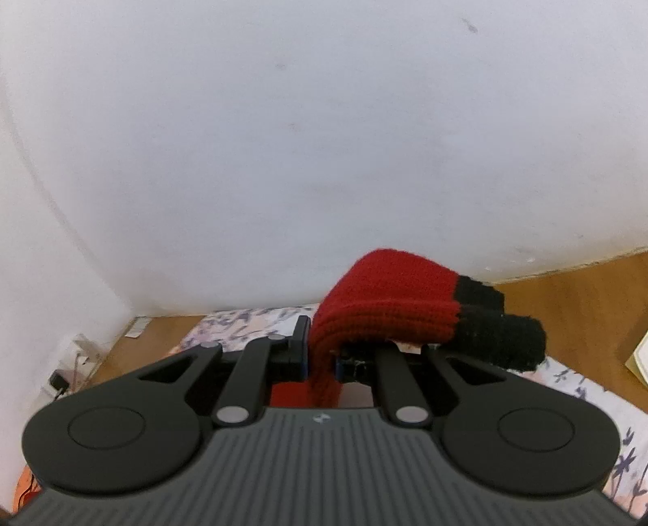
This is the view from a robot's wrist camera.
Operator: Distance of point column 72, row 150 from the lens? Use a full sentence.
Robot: In this image, the depth of point column 72, row 150 is roughly 32 cm.
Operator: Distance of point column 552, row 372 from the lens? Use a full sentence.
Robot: In this image, the depth of point column 552, row 372 is roughly 15 cm.
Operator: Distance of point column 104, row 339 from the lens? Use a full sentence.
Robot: In this image, the depth of point column 104, row 339 is roughly 60 cm.
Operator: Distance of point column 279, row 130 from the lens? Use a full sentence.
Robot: In this image, the depth of point column 279, row 130 is roughly 22 cm.
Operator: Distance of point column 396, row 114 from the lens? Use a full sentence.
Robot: In this image, the depth of point column 396, row 114 is roughly 19 cm.
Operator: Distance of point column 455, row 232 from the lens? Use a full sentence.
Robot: In this image, the depth of point column 455, row 232 is roughly 23 cm.
